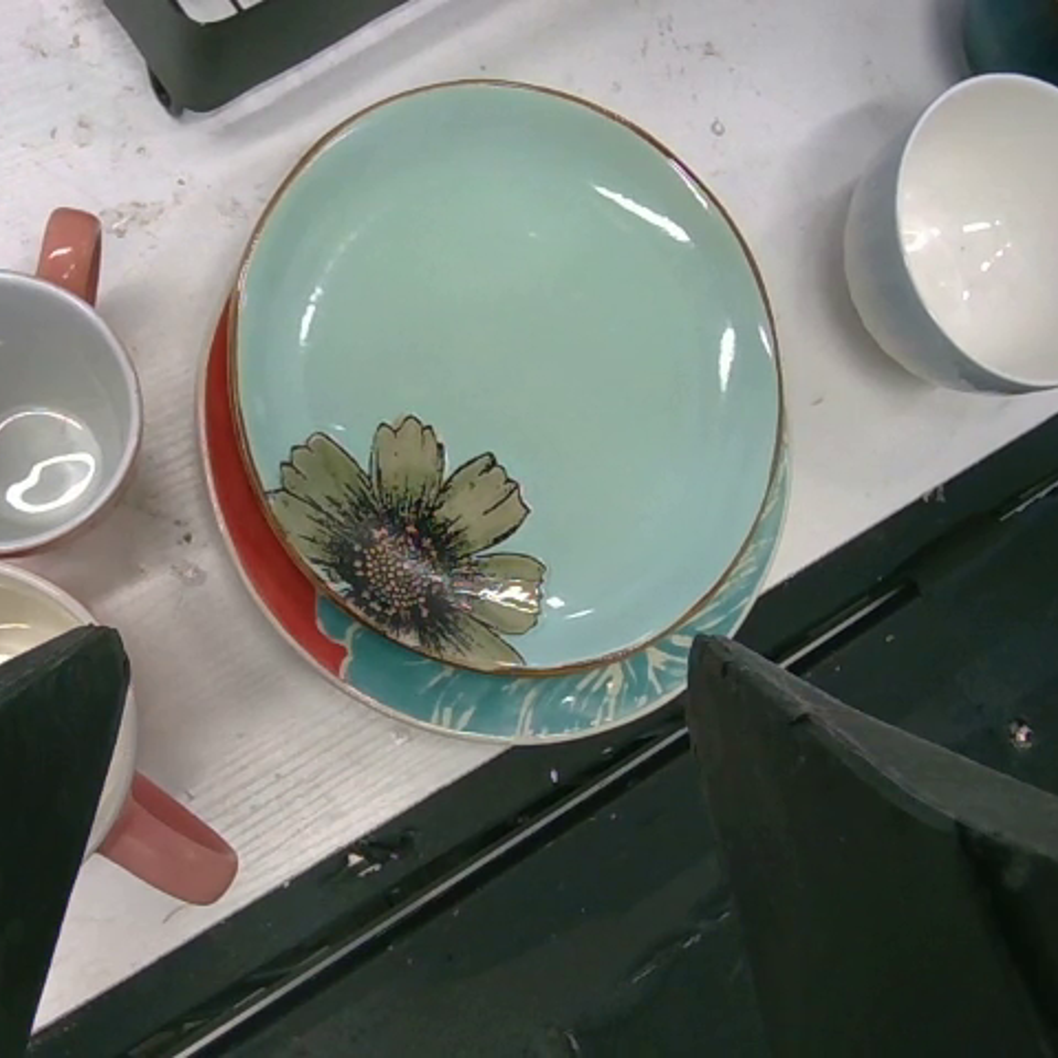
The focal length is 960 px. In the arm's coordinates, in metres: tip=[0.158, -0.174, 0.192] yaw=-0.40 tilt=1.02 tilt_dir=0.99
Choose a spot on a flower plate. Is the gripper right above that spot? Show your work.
Flower plate: at (508, 375)
Going straight down, the gripper lands at: (272, 647)
Gap right in the picture ≈ 0.077 m
Gap up in the picture ≈ 0.095 m
Picture right, in the arm's axes = (cos(yaw), sin(yaw)) = (cos(-0.40), sin(-0.40)) = (0.921, -0.389)
Picture up, in the arm's axes = (-sin(yaw), cos(yaw)) = (0.389, 0.921)
Move = gap right × picture right + gap up × picture up = 0.077 × (0.921, -0.389) + 0.095 × (0.389, 0.921) = (0.108, 0.058) m
New position = tip + move = (0.158, -0.174) + (0.108, 0.058) = (0.266, -0.116) m
Distance to move = √(0.108² + 0.058²) = 0.123 m
Lined up (within 0.02 m)? 0.123 ≥ 0.02, so no
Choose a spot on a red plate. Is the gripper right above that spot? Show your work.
Red plate: at (243, 532)
Going straight down, the gripper lands at: (272, 647)
Gap right in the picture ≈ -0.013 m
Gap up in the picture ≈ 0.034 m
Picture right, in the arm's axes = (cos(yaw), sin(yaw)) = (cos(-0.40), sin(-0.40)) = (0.921, -0.389)
Picture up, in the arm's axes = (-sin(yaw), cos(yaw)) = (0.389, 0.921)
Move = gap right × picture right + gap up × picture up = -0.013 × (0.921, -0.389) + 0.034 × (0.389, 0.921) = (0.001, 0.036) m
New position = tip + move = (0.158, -0.174) + (0.001, 0.036) = (0.159, -0.138) m
Distance to move = √(0.001² + 0.036²) = 0.036 m
Lined up (within 0.02 m)? 0.036 ≥ 0.02, so no
